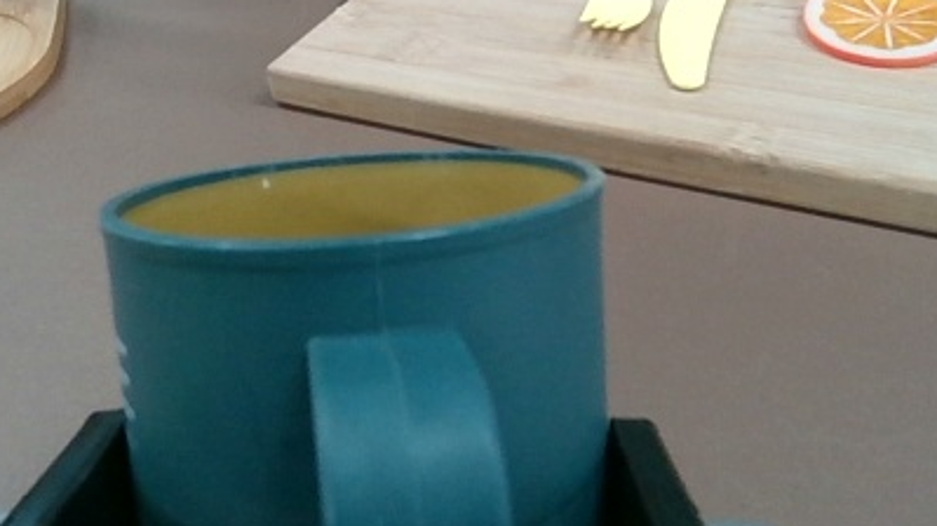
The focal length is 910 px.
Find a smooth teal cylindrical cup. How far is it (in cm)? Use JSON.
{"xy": [362, 336], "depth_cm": 11.0}
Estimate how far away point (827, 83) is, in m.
0.316
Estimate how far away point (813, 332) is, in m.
0.243
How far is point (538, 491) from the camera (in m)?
0.122
